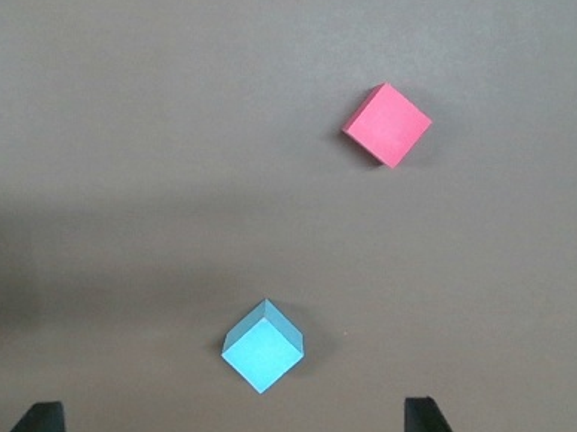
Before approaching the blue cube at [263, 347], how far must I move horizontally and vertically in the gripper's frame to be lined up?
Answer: 3 mm to the right; 141 mm down
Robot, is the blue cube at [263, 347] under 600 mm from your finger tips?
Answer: Yep
